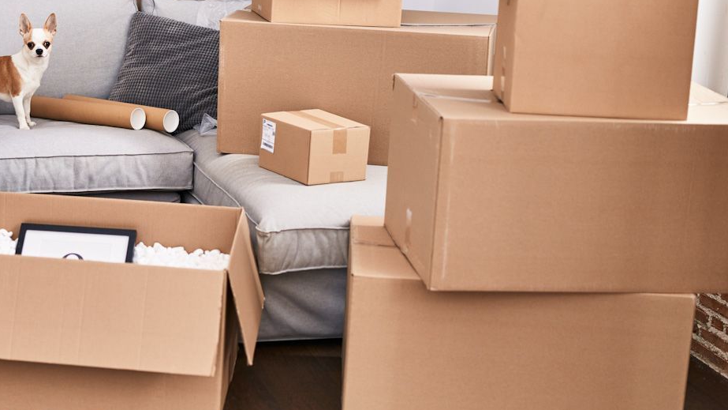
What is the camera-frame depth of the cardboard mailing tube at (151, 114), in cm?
361.5
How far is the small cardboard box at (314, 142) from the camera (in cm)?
307.4
